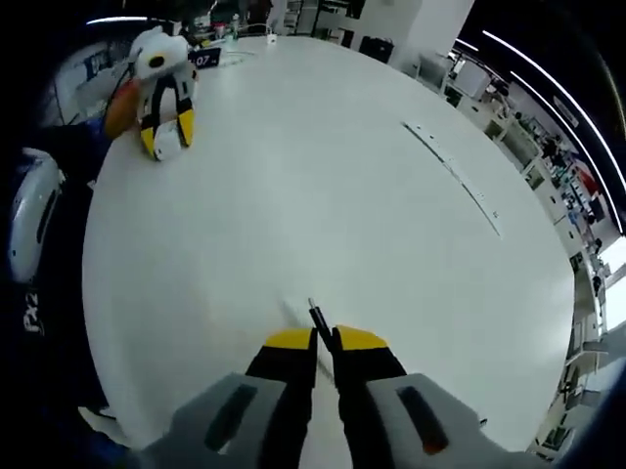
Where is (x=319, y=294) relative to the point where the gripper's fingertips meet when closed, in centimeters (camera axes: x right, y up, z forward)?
(-1.5, 0.9, 3.5)

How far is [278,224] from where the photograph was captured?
0.187 m

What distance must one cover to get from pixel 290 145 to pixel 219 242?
15.8 cm

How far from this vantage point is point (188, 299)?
5.32 inches

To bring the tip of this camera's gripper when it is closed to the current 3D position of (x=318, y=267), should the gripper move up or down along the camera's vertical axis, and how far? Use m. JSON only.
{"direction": "up", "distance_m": 0.030}

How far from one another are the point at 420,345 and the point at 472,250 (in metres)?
0.159

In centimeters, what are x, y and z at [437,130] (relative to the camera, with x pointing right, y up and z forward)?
(28.3, 26.9, 40.8)

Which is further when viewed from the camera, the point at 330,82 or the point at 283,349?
the point at 330,82

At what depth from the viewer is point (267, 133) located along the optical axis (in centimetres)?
25.4

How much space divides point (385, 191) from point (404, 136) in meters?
0.183

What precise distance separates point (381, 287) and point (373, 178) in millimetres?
139

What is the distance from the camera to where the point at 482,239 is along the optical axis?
246mm

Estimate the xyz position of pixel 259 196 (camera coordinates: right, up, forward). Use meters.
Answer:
(-0.065, 0.041, 0.198)

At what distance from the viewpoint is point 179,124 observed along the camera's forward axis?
19.2 centimetres

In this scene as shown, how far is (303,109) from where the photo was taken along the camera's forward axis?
30.7cm

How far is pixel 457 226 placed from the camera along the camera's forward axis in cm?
24.3

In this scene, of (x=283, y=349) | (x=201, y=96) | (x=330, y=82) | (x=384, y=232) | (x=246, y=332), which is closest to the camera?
(x=283, y=349)

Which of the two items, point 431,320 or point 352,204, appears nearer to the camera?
point 431,320

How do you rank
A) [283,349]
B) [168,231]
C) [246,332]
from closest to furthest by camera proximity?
[283,349], [246,332], [168,231]

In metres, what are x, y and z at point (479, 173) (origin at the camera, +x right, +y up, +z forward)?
(0.355, 0.148, 0.356)

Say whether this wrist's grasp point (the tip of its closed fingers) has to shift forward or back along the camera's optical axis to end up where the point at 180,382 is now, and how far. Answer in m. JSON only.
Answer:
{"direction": "back", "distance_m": 0.028}

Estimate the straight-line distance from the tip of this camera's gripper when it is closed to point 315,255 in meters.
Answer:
0.068

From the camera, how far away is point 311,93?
356 millimetres

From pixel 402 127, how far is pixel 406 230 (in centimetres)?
26.6

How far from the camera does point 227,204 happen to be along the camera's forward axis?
0.186 meters

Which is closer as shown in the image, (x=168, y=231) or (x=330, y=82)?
(x=168, y=231)

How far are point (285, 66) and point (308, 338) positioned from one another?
26.93 inches
